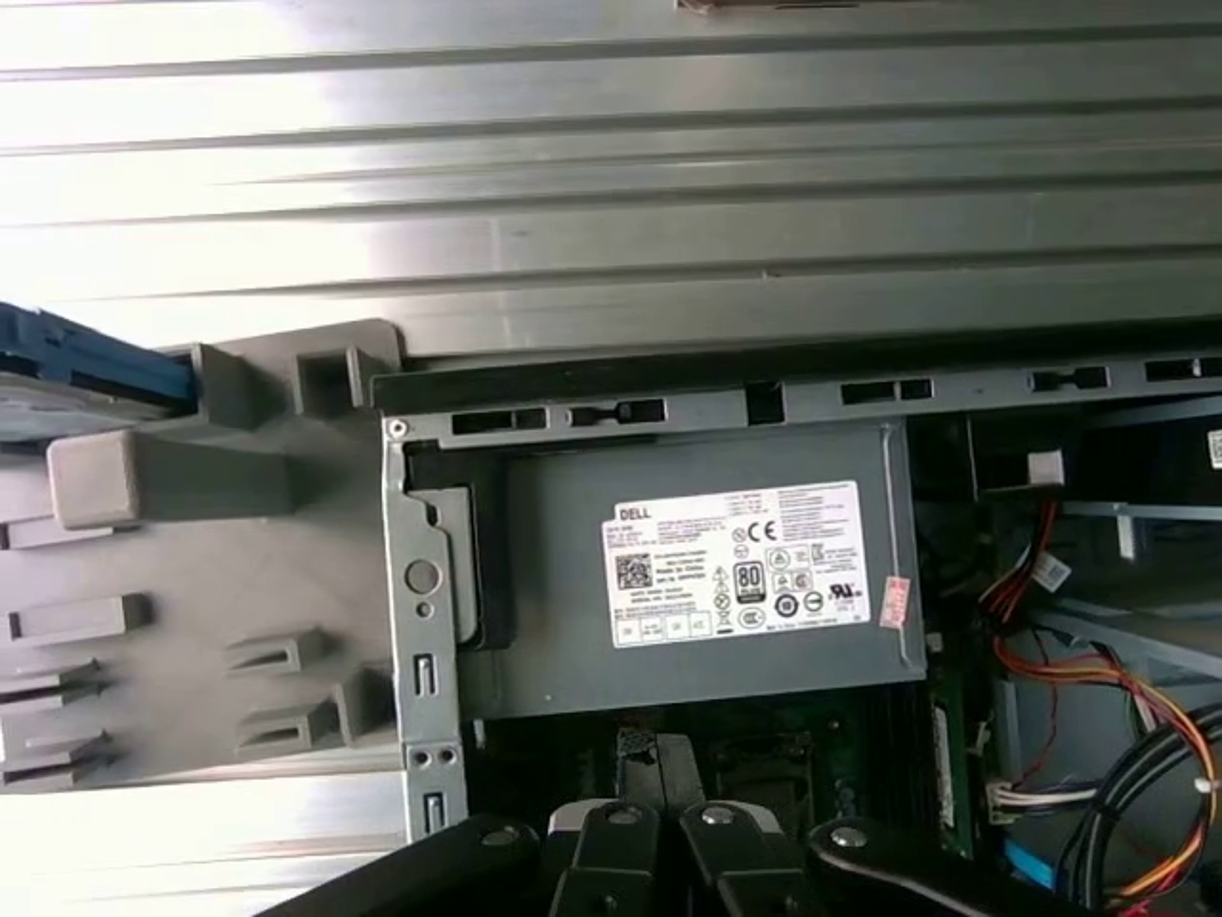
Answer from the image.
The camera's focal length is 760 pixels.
breadth of the white sticker located at x=745, y=562 ... 42 mm
the white sticker located at x=745, y=562 depth estimate ... 224 mm
the white sticker located at x=745, y=562 max extent ... 76 mm
